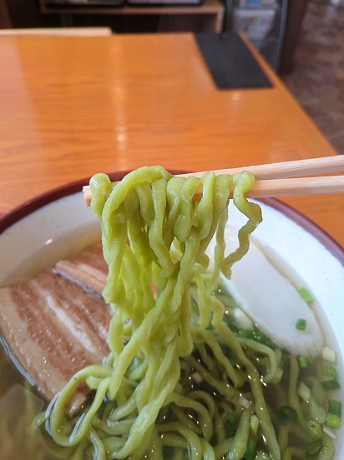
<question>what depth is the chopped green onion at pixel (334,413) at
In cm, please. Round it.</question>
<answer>about 29 centimetres</answer>
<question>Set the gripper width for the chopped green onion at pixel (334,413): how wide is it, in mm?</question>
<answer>about 6 millimetres</answer>
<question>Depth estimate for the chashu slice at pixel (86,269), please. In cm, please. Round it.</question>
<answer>about 35 centimetres</answer>
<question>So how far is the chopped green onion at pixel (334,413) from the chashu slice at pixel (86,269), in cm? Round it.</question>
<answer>about 15 centimetres</answer>
